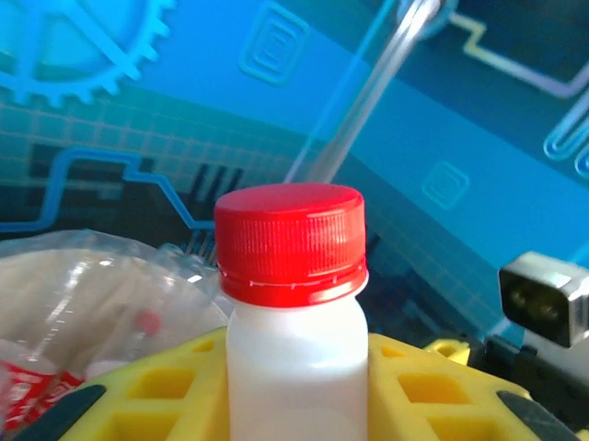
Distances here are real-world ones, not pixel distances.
Between pixel (35, 143) and pixel (144, 152), the distance is 148 mm.
The distance of pixel (494, 239) from pixel (475, 312) is about 144 mm.
Between pixel (211, 101) and pixel (285, 29), the distance is 173 mm.
Looking through the camera, pixel (80, 127) is about 493 mm away.
Relative to the camera, pixel (35, 143) sits at a depth of 471 mm.
Looking through the camera, pixel (475, 312) is about 674 mm away.
Pixel (494, 239) is at a depth of 653 mm.
